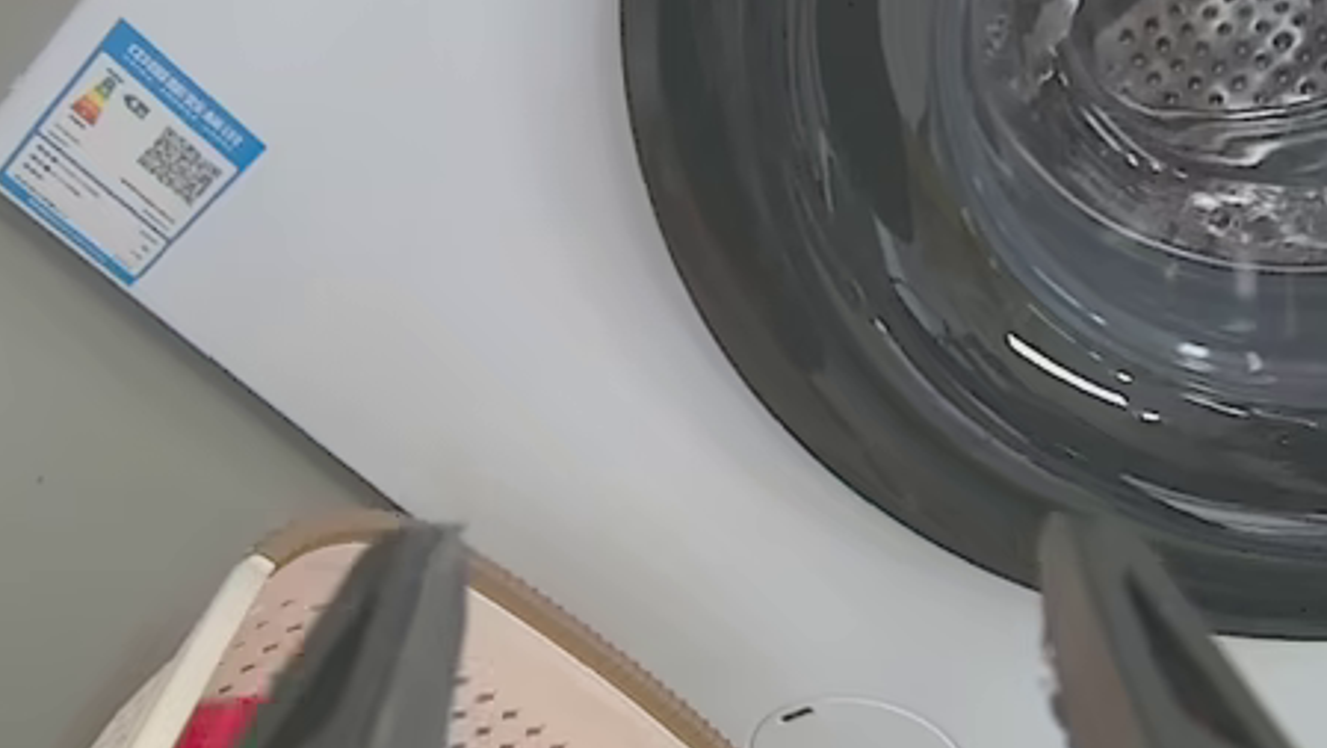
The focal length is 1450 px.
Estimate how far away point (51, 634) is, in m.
0.59
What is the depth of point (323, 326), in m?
0.68
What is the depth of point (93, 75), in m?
0.63
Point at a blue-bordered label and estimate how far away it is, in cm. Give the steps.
Location: (140, 149)
Edges: (56, 97), (194, 218)
Span in the image = sqrt((194 - 56)^2 + (218 - 97)^2) = 184 px
Physical span: about 7.8 cm
Distance from the camera = focal length * physical span / span in the image = 1450 * 7.8 / 184 = 61.5 cm
